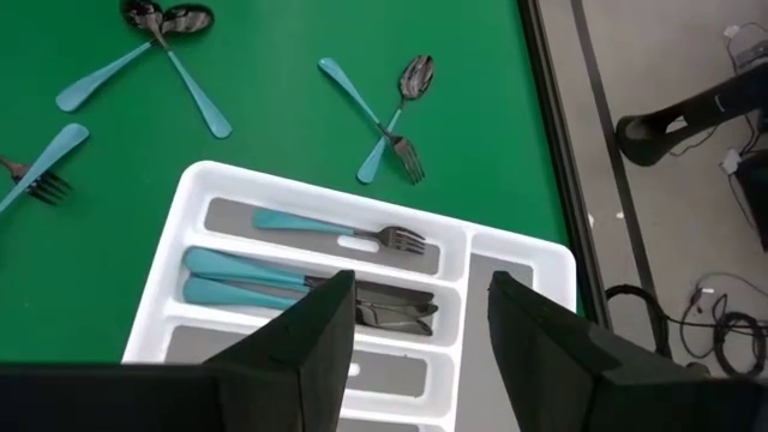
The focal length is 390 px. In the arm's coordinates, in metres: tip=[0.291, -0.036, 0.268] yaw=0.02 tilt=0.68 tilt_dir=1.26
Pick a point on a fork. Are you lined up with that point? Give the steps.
Fork: pixel (348, 234)
Where the gripper would land if lowered straight down: (320, 314)
Offset right in the image ~ 0.022 m
Offset up in the image ~ 0.076 m
Image right, in the arm's axes = (cos(yaw), sin(yaw)) = (cos(0.02), sin(0.02)) = (1.000, 0.020)
Image up, in the arm's axes = (-sin(yaw), cos(yaw)) = (-0.020, 1.000)
Move = offset right * image right + offset up * image up = 0.022 * (1.000, 0.020) + 0.076 * (-0.020, 1.000) = (0.020, 0.076) m
Goal = tip + move = (0.291, -0.036) + (0.020, 0.076) = (0.311, 0.040) m
Length of the move = sqrt(0.020**2 + 0.076**2) = 0.079 m
Lined up (within 0.02 m)? 0.079 >= 0.02, so no
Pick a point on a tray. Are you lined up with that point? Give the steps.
Tray: pixel (504, 259)
Where the gripper would land if lowered straight down: (320, 314)
Offset right in the image ~ 0.196 m
Offset up in the image ~ 0.061 m
Image right, in the arm's axes = (cos(yaw), sin(yaw)) = (cos(0.02), sin(0.02)) = (1.000, 0.020)
Image up, in the arm's axes = (-sin(yaw), cos(yaw)) = (-0.020, 1.000)
Move = offset right * image right + offset up * image up = 0.196 * (1.000, 0.020) + 0.061 * (-0.020, 1.000) = (0.195, 0.065) m
Goal = tip + move = (0.291, -0.036) + (0.195, 0.065) = (0.486, 0.029) m
Length of the move = sqrt(0.195**2 + 0.065**2) = 0.206 m
Lined up (within 0.02 m)? 0.206 >= 0.02, so no
